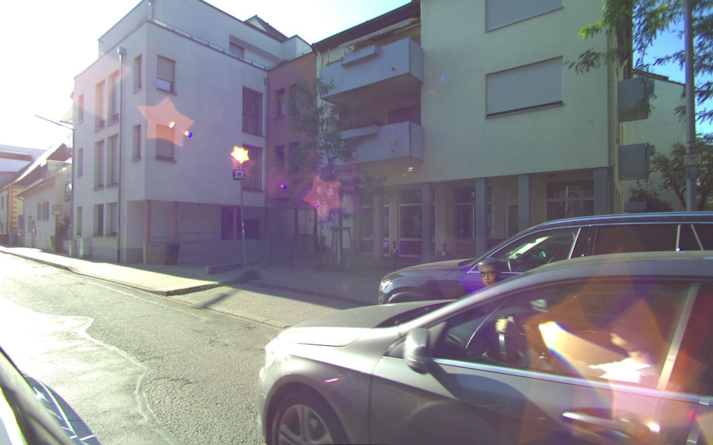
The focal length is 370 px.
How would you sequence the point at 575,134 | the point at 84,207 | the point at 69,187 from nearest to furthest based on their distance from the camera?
the point at 575,134, the point at 84,207, the point at 69,187

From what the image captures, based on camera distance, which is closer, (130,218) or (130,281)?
(130,281)

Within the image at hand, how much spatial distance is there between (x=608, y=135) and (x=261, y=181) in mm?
15506

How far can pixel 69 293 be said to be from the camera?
912cm

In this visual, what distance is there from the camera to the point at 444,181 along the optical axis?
1305cm

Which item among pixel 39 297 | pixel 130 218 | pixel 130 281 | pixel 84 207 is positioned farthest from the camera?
pixel 84 207

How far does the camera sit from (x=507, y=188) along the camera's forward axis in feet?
44.3

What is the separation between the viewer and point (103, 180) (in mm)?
18844

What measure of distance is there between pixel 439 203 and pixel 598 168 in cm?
532

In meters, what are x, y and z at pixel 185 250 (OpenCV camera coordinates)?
(-7.50, 1.30, 16.74)

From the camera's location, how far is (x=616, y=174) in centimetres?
991

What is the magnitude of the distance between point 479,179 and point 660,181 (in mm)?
18518

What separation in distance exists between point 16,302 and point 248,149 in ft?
45.1

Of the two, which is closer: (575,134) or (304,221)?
(575,134)

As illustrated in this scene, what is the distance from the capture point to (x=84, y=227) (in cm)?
1988

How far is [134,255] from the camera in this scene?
16.6m

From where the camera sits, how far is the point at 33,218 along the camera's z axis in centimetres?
3027

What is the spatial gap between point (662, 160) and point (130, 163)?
27.3 meters

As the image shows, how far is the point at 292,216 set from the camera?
2430 cm

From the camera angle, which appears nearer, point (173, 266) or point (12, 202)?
point (173, 266)

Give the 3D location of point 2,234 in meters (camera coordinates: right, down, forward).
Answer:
(-39.06, 1.51, 41.57)

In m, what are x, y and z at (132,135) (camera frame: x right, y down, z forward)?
(-9.50, -3.61, 16.11)

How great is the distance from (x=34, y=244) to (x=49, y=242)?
5.43m
